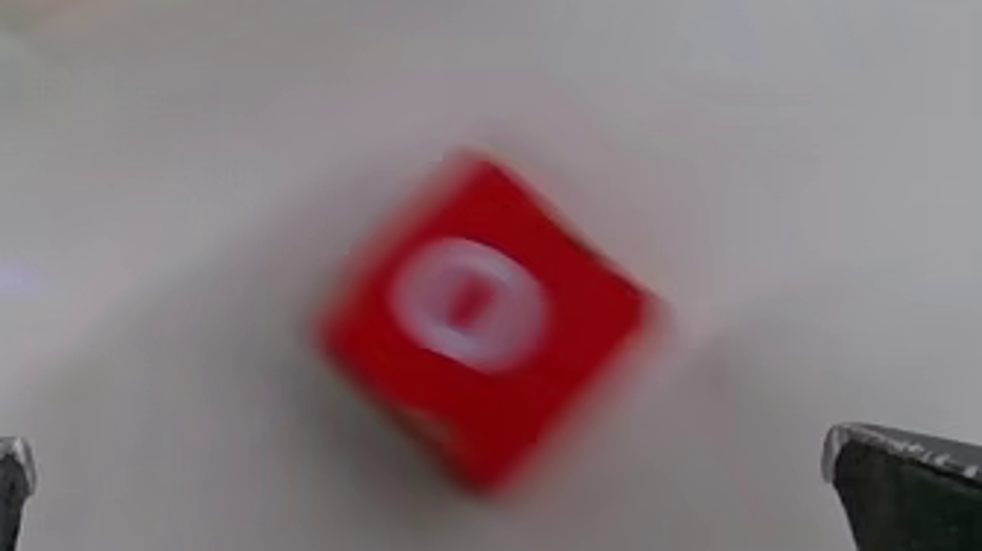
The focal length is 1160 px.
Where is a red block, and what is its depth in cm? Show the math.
Position in the image: (482, 320)
Edge pixels: (389, 235), (577, 407)
Size in pixels = √((577 − 389)² + (407 − 235)²) = 255 px
Actual size ≈ 2.7 cm
Distance = focal length × actual size / size in pixels = 1160 × 2.7 / 255 = 12.3 cm
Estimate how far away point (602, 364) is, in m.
0.121
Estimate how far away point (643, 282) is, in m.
0.130
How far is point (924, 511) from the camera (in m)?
0.087
